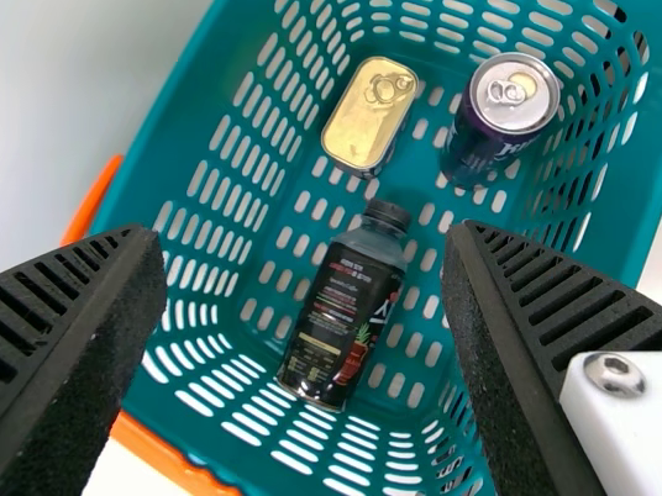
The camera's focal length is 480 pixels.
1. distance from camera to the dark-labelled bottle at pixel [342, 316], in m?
0.359 m.
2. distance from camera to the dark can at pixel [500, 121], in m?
0.297 m.
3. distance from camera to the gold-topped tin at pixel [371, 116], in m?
0.412 m.
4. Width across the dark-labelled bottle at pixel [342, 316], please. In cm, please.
6.1 cm.
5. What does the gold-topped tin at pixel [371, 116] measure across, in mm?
57 mm.
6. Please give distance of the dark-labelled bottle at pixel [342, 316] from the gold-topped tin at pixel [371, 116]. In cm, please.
16.8 cm.
